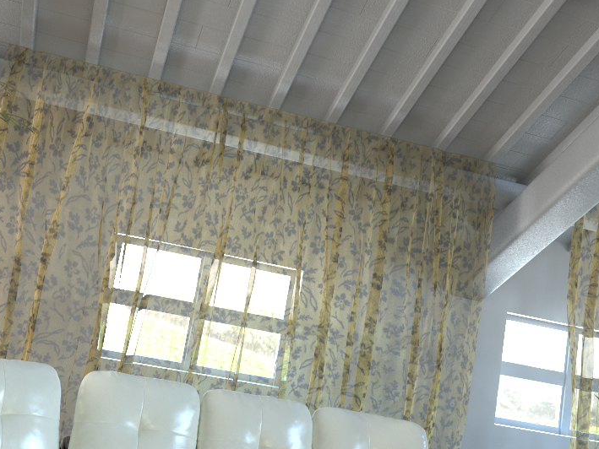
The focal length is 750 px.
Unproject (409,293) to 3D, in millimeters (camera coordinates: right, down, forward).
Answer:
(1574, 988, 10961)

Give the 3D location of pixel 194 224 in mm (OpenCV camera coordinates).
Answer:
(-1508, -7, 10706)

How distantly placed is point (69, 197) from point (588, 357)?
16254 millimetres

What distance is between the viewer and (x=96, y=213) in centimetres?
1070

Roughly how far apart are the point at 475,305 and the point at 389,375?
5.35 ft

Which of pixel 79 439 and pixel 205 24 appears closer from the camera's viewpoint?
pixel 79 439

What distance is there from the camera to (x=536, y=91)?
514cm

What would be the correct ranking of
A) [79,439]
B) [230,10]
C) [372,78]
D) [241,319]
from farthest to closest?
[241,319] → [372,78] → [230,10] → [79,439]

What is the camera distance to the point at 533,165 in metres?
5.81

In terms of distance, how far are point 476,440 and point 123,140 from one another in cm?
667

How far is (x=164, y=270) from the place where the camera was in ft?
35.0

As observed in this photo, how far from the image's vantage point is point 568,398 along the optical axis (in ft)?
21.9

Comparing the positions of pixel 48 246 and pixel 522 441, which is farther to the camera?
pixel 48 246

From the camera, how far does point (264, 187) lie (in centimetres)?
1108

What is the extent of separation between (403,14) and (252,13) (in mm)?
930

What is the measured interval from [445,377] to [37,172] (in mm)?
6599

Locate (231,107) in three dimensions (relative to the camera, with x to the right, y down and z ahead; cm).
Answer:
(-102, -174, 1104)

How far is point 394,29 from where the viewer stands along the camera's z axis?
4.70m

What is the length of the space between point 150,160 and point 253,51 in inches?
247

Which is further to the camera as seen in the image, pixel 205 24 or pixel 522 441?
pixel 522 441

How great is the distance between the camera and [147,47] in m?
4.85

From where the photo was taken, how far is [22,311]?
34.5 ft

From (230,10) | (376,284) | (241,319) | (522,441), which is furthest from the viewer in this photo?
(376,284)
